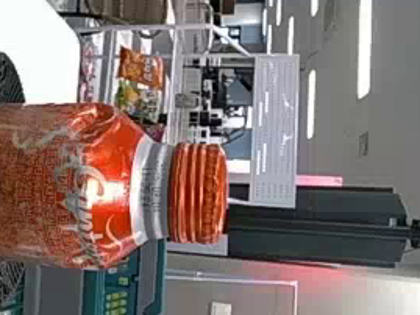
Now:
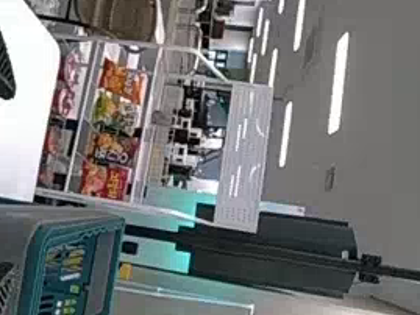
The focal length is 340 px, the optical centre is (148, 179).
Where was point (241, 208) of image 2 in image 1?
[276, 185]
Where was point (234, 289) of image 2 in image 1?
[275, 267]
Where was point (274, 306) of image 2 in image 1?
[318, 281]
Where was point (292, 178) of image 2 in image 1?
[324, 149]
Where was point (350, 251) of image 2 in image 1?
[398, 218]
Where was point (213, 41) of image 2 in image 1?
[224, 17]
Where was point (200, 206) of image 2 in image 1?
[233, 186]
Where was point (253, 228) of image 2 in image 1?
[291, 203]
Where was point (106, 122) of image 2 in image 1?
[130, 111]
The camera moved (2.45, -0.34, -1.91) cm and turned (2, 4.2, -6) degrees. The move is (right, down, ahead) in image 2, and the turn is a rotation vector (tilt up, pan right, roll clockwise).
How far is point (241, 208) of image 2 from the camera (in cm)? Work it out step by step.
Same point in image 1: (276, 185)
Lens distortion: small
With the camera's turn undone = (276, 185) rotated by (-2, -4.2, 6) degrees = (247, 208)
Disparity in x = 247 − 241 = 6 px, too small to triangulate
Depth ≈ 151.8 cm
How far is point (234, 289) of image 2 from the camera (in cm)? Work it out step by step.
Same point in image 1: (275, 267)
Lens distortion: small
With the camera's turn undone = (275, 267) rotated by (-2, -4.2, 6) degrees = (238, 289)
Disparity in x = 238 − 234 = 4 px, too small to triangulate
Depth ≈ 216.3 cm
